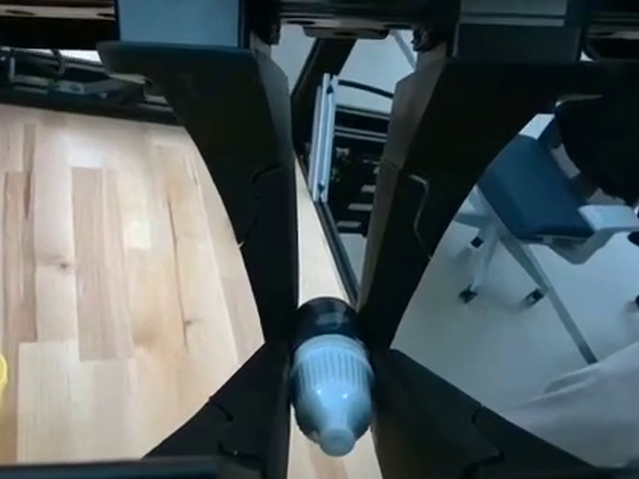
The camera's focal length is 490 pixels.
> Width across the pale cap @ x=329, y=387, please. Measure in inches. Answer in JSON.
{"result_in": 0.6}
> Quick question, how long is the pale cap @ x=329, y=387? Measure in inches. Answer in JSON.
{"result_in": 0.9}
